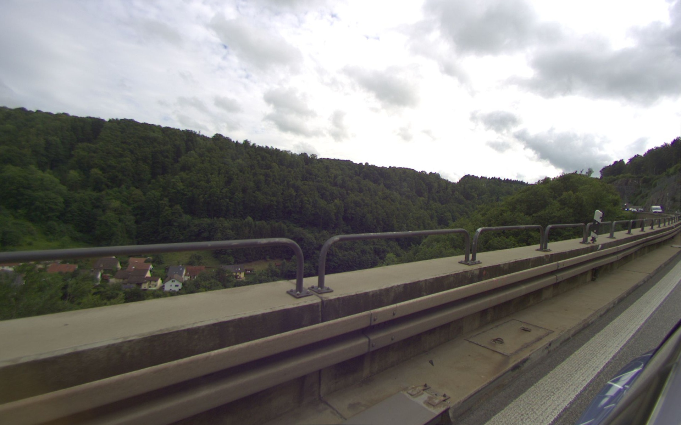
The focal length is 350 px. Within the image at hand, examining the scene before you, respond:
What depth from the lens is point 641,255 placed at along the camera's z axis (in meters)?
10.4

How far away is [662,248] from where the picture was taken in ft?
42.1

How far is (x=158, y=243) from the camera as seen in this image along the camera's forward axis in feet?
6.16

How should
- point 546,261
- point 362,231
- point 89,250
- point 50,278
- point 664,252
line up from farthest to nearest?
point 50,278
point 664,252
point 546,261
point 362,231
point 89,250

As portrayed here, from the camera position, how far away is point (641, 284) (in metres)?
6.95

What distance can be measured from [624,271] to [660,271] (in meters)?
1.57

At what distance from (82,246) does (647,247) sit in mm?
14639

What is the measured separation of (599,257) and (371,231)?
6160mm

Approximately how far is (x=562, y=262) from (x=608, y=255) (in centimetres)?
327

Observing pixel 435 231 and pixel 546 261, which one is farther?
pixel 546 261

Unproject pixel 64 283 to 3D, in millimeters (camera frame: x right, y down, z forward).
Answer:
(-10039, 2678, 13009)

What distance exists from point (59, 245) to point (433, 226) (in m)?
2.86

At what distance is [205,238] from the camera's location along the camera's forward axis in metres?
2.05

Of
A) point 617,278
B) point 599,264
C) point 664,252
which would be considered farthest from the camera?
point 664,252

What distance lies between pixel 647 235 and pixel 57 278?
2212 cm

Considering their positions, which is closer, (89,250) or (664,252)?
(89,250)

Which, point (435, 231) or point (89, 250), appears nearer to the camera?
point (89, 250)

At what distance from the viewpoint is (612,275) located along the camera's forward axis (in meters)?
7.56

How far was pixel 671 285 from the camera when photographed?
7.11 meters

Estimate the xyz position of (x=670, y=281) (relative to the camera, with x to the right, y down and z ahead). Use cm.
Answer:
(712, 150, 750)

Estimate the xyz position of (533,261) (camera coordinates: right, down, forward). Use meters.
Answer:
(2.80, 0.73, 4.99)

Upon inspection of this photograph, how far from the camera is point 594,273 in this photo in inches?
275

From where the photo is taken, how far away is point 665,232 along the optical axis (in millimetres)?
12889
